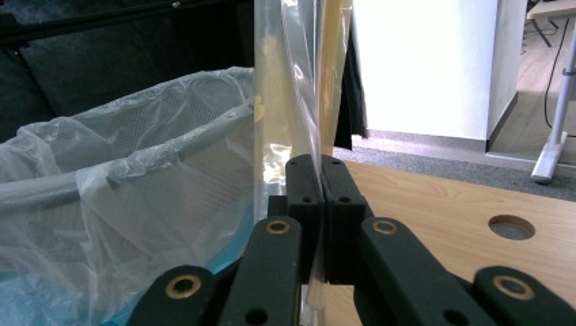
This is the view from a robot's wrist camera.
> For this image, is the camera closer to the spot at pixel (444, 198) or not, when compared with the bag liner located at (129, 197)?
No
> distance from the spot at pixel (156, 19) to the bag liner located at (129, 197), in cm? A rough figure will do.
Approx. 126 centimetres
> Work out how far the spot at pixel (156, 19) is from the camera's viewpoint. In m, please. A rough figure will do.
Approx. 1.17 metres
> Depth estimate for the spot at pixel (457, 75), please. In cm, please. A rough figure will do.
Approx. 153 centimetres
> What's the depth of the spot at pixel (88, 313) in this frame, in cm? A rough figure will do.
Approx. 15 centimetres
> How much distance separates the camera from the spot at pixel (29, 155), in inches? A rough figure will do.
Approx. 10 inches
